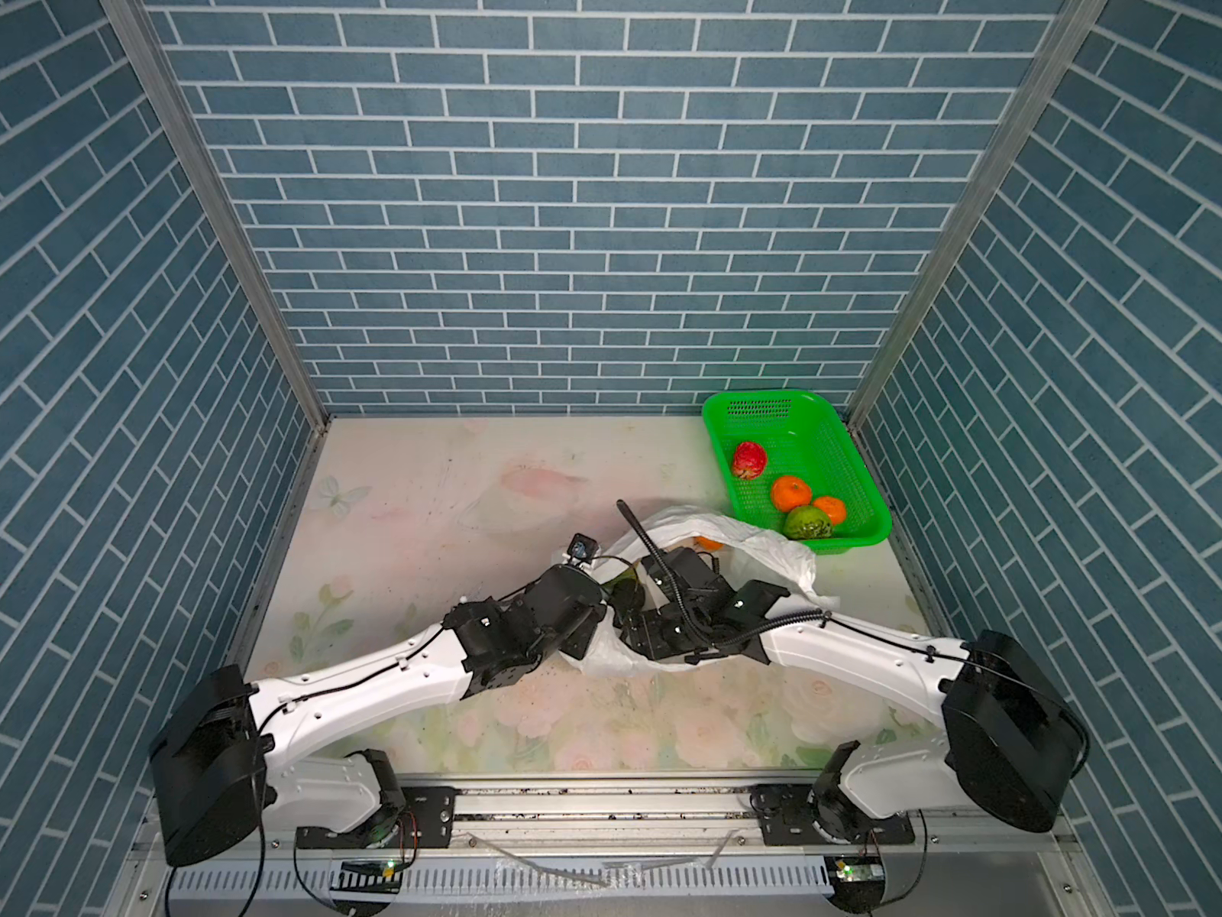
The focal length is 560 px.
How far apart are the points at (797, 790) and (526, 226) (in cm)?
94.4
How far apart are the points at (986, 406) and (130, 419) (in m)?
1.24
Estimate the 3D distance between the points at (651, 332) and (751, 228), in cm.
25.9
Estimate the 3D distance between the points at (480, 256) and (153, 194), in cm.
47.0
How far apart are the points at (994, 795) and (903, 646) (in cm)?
12.1
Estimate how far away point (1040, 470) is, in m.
0.79
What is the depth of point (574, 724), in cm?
83.1
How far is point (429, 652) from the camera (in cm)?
51.9
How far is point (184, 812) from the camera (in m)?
0.41
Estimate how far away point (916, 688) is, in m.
0.47
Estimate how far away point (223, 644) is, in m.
0.93
